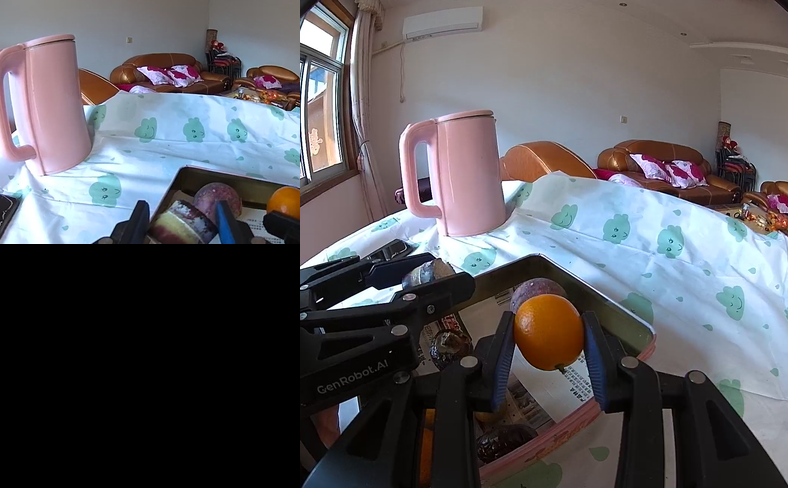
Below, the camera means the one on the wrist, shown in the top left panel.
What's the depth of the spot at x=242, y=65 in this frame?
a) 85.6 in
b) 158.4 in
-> b) 158.4 in
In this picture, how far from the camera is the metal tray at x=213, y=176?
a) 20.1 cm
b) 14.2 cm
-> a) 20.1 cm
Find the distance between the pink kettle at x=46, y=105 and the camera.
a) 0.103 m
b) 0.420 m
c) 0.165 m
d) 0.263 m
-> d) 0.263 m
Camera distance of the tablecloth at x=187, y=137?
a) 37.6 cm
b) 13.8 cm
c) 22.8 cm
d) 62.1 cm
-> a) 37.6 cm
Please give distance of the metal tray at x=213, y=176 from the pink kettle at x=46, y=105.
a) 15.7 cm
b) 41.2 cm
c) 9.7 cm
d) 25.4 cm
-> d) 25.4 cm
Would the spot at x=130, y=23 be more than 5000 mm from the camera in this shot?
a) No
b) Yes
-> a) No
